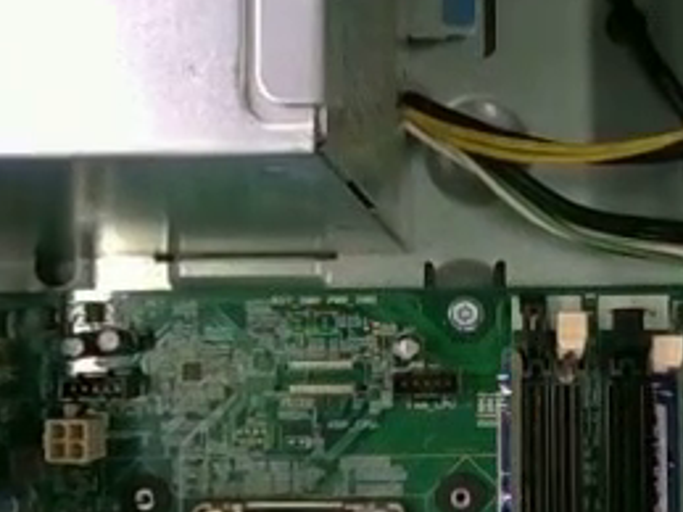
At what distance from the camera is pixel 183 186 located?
13.5cm

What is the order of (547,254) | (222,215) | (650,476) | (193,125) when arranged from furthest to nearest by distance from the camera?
(547,254), (650,476), (222,215), (193,125)

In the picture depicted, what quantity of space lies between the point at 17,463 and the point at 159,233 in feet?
0.259

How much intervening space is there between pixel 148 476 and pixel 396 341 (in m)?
0.067

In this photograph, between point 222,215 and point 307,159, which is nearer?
point 307,159

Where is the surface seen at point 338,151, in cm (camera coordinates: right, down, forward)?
(0.0, -1.2, 12.0)

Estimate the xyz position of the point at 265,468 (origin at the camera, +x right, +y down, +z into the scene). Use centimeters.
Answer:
(-1.8, 5.0, 24.7)

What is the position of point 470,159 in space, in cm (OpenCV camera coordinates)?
(2.9, -2.1, 23.5)

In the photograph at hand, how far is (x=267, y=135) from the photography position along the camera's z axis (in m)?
0.108

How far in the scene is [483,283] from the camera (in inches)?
9.92

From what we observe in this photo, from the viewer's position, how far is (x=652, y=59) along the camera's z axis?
251mm

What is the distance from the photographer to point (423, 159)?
25.6 centimetres

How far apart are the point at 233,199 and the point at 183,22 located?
0.042m

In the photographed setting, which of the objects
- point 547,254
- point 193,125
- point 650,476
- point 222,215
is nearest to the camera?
point 193,125

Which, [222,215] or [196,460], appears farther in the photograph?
[196,460]

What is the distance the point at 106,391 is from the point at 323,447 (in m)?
0.052

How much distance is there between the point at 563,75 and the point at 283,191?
0.451 feet

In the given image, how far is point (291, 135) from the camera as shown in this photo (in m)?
0.108

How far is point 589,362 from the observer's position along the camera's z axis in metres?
0.234

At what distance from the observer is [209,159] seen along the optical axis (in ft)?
0.365

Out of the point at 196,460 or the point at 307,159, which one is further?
the point at 196,460

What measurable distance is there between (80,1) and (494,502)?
0.541ft

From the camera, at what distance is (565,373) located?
0.235 meters
